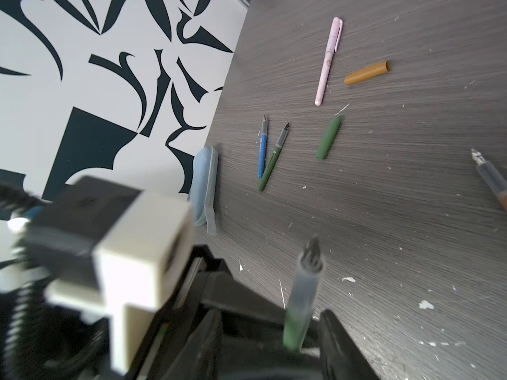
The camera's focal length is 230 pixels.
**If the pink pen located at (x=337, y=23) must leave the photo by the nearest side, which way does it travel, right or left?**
Right

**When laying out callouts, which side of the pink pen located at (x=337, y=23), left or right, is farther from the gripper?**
Right

